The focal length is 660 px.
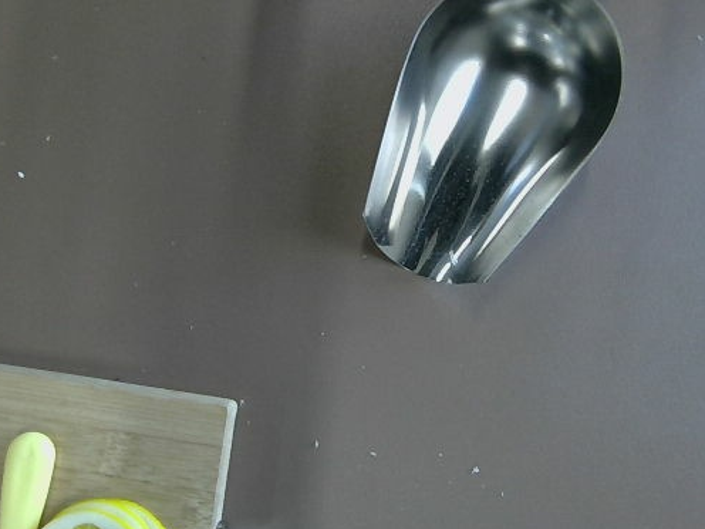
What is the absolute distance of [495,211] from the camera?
0.306 metres

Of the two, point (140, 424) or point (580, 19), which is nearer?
point (580, 19)

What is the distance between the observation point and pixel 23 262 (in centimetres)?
34.4

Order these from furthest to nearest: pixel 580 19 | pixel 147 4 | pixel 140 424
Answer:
pixel 147 4
pixel 140 424
pixel 580 19

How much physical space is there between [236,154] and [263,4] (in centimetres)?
7.9

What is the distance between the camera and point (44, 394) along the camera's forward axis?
326 millimetres

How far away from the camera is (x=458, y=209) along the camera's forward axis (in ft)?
1.021

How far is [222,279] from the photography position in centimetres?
33.8

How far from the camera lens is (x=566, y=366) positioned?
328 mm

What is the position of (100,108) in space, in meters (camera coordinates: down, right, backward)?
(-0.081, -0.131, -0.344)

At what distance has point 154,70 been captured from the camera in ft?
1.125

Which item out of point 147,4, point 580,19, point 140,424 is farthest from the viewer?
point 147,4

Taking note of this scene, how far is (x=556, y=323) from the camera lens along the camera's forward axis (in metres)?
0.329

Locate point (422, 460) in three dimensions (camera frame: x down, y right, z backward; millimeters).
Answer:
(98, 35, -330)

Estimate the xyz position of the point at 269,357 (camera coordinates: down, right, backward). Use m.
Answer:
(0.047, -0.042, -0.336)

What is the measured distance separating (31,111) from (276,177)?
0.133 metres

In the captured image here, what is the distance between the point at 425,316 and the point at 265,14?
0.176m

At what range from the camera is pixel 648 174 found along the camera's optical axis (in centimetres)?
32.8

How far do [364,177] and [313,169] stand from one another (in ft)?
0.087

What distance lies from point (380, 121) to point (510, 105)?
67mm

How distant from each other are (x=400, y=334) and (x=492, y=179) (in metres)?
0.090

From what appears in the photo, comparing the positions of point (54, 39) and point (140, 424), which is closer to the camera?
point (140, 424)

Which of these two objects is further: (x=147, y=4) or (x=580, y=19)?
(x=147, y=4)
